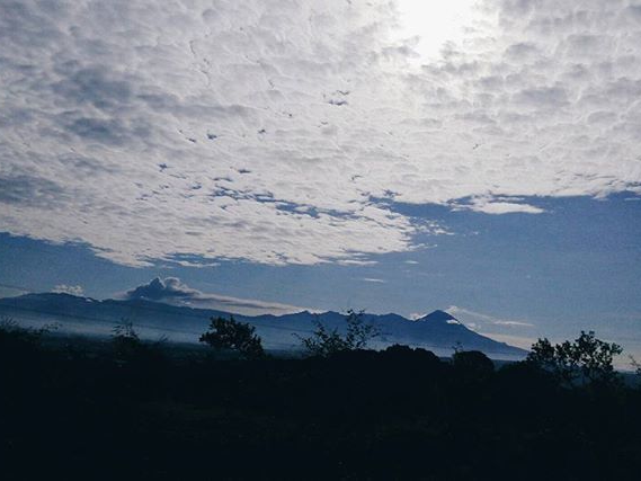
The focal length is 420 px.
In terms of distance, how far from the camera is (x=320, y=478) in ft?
58.2

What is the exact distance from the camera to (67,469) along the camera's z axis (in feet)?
52.1

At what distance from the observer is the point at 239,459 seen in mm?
18917

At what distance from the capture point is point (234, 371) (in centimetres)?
4211

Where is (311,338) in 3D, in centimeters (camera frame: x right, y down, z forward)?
(-124, 1336, 5672)

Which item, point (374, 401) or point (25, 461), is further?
point (374, 401)

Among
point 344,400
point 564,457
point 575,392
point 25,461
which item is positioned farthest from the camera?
point 575,392

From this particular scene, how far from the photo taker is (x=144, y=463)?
1729 centimetres

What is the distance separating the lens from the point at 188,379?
38.4 meters

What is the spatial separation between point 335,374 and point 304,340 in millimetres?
20422

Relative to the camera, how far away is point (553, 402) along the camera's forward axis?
114 ft

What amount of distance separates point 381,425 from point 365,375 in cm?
969

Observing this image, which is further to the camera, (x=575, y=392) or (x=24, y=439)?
(x=575, y=392)

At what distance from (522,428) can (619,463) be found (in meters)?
7.16

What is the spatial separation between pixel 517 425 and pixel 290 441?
1712cm

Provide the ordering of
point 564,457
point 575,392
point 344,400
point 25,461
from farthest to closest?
1. point 575,392
2. point 344,400
3. point 564,457
4. point 25,461

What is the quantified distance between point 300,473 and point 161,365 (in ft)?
87.8

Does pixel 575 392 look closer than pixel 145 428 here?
No

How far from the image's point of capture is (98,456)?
17.1 meters

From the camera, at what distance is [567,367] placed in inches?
1920

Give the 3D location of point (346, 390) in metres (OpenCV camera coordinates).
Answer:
(2.04, 12.01, 33.58)

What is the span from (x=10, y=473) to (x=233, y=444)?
9.05 m

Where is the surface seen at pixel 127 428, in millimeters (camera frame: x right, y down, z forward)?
(-9580, 9422, 20767)
